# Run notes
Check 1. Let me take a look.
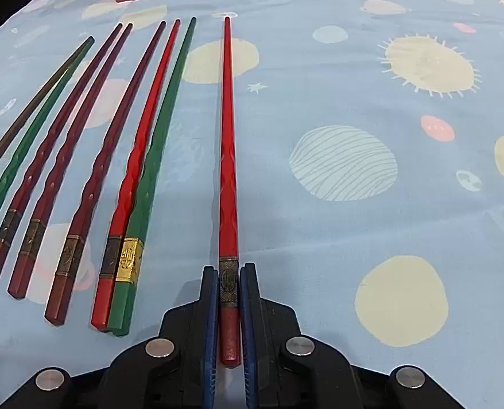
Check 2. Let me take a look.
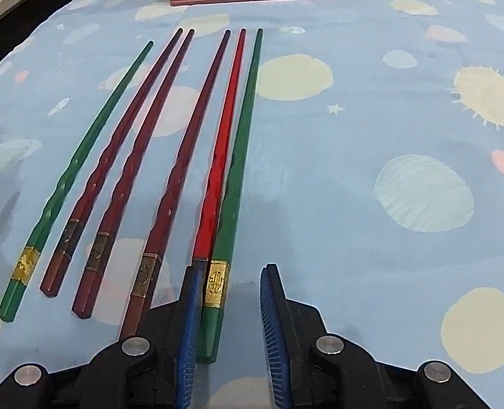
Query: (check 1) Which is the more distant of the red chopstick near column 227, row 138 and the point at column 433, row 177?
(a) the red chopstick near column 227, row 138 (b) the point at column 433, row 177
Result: a
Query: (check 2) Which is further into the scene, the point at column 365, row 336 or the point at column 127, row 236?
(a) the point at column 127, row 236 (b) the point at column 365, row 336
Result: a
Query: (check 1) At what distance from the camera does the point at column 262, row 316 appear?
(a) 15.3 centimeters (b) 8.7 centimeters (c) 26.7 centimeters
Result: b
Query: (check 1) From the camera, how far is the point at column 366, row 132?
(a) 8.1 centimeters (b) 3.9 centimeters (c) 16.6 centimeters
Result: c
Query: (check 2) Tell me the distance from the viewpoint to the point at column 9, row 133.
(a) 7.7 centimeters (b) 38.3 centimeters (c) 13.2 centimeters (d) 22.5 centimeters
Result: d
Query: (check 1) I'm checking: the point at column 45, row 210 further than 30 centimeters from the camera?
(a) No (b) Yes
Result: a
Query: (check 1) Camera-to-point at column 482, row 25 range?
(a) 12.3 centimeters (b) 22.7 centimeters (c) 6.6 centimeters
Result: b
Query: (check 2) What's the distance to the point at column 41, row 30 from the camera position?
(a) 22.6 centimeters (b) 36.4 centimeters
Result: b
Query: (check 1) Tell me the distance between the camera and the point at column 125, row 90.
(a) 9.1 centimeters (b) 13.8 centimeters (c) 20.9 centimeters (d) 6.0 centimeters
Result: c
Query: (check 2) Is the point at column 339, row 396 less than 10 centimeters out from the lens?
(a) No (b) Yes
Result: b
